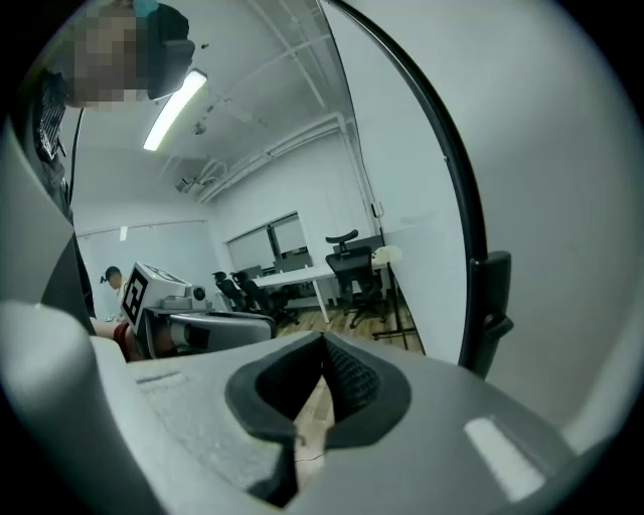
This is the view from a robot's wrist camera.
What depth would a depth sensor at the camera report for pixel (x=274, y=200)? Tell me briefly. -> In this image, the depth of pixel (x=274, y=200) is roughly 2.62 meters.
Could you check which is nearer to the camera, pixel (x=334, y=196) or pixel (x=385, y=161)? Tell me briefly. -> From the camera's viewpoint, the closer of pixel (x=334, y=196) and pixel (x=385, y=161) is pixel (x=385, y=161).
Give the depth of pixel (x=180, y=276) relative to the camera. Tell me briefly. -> The camera is separated from pixel (x=180, y=276) by 2.29 meters.
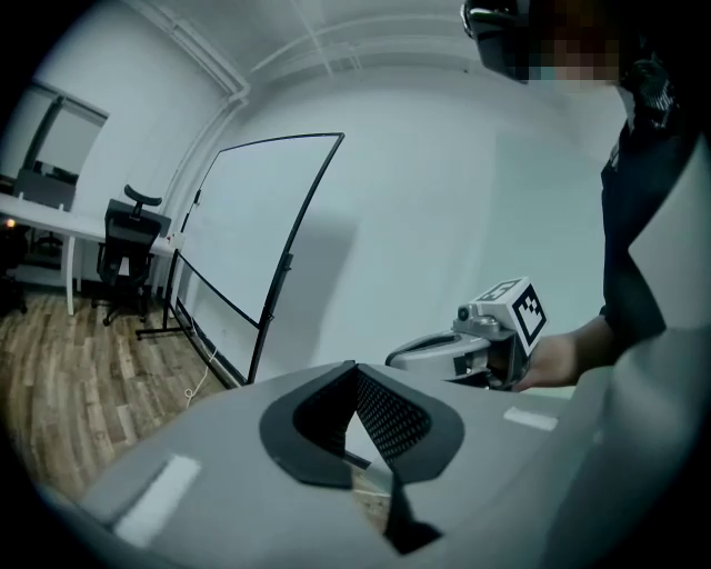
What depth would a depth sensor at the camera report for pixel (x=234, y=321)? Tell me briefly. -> In this image, the depth of pixel (x=234, y=321) is roughly 1.18 meters.
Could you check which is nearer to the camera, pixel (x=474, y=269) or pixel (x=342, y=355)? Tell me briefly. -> From the camera's viewpoint, the closer of pixel (x=474, y=269) and pixel (x=342, y=355) is pixel (x=474, y=269).
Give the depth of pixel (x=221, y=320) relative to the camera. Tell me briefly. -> The camera is separated from pixel (x=221, y=320) by 1.24 meters.
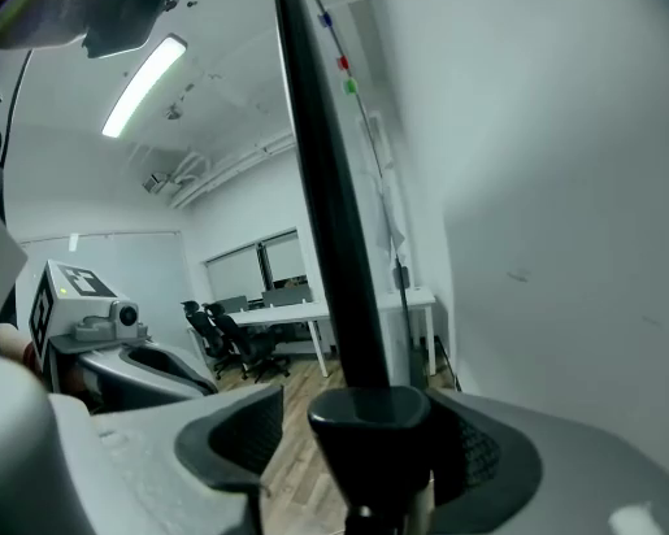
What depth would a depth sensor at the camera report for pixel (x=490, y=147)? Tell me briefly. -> In this image, the depth of pixel (x=490, y=147) is roughly 0.48 meters.
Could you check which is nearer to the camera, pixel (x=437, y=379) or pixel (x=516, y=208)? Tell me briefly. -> From the camera's viewpoint, the closer of pixel (x=437, y=379) and pixel (x=516, y=208) is pixel (x=516, y=208).
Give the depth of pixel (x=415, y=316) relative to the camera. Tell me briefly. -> The camera is separated from pixel (x=415, y=316) by 2.15 meters.
